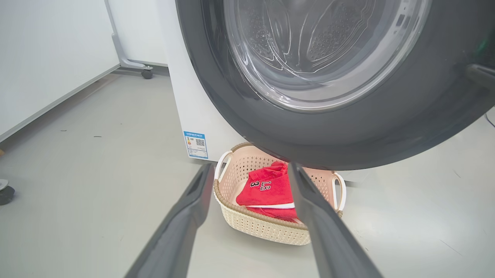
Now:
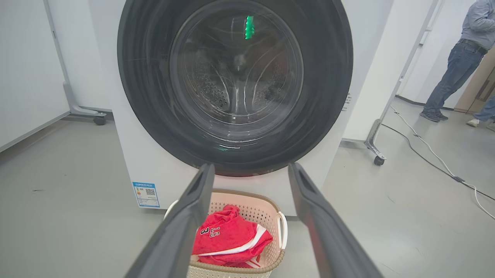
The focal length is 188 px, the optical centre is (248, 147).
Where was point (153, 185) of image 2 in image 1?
[203, 136]
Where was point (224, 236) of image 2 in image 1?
[274, 191]
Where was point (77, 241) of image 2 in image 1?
[135, 182]
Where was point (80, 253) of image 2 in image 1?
[139, 192]
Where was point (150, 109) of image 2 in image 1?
[204, 50]
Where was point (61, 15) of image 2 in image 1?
out of view
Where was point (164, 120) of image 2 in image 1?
[218, 64]
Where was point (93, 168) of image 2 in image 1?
[145, 119]
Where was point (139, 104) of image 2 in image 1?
[193, 45]
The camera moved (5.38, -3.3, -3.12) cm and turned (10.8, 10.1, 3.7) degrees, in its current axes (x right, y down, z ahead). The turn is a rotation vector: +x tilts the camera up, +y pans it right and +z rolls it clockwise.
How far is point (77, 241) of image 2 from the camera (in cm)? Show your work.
In image 1: (135, 182)
Lens distortion: too large to triangulate
Depth by eye ~ 49.1 cm
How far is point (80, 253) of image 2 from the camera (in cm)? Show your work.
In image 1: (139, 192)
Lens distortion: too large to triangulate
Depth by eye ~ 46.8 cm
